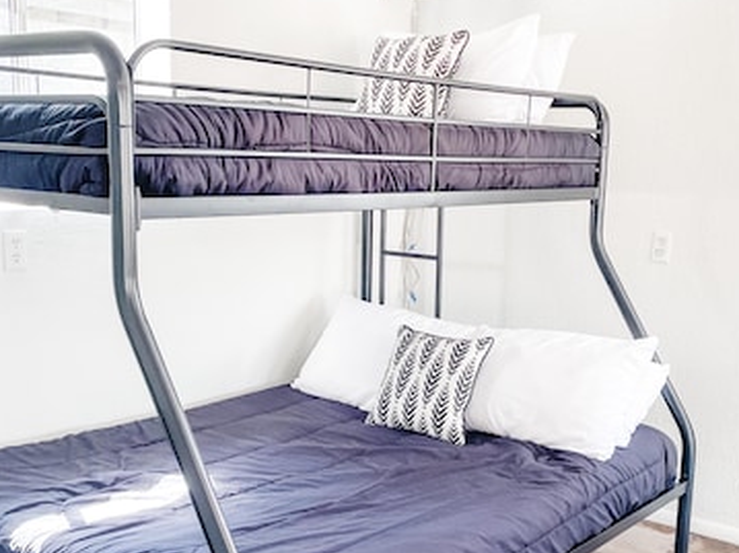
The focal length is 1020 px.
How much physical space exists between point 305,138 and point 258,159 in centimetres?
14

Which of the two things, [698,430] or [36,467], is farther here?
[698,430]

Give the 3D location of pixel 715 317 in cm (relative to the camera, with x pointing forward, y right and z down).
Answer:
(319, 110, 13)

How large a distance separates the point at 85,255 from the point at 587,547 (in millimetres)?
1551

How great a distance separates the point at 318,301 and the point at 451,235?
0.57m

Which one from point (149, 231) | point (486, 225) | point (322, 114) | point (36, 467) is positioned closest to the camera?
point (322, 114)

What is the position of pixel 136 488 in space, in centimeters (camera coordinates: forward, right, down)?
(240, -55, 50)

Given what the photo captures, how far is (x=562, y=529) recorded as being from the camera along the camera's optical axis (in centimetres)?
237

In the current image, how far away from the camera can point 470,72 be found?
2.99m

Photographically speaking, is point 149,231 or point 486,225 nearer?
point 149,231

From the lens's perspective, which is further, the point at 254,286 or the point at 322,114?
the point at 254,286

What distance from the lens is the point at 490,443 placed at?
2814 mm

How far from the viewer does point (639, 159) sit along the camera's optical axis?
10.9ft

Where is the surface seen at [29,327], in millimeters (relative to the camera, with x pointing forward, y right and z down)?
(2738, -902, 139)

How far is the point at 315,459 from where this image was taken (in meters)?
2.66

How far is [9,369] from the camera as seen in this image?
8.89ft

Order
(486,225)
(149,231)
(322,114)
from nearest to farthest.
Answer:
(322,114) < (149,231) < (486,225)

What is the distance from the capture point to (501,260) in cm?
370

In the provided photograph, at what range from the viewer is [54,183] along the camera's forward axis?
5.96 ft

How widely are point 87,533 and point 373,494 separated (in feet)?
2.17

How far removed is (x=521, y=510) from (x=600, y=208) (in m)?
1.11

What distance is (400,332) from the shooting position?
10.3 feet

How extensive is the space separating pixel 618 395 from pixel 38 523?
5.05 feet
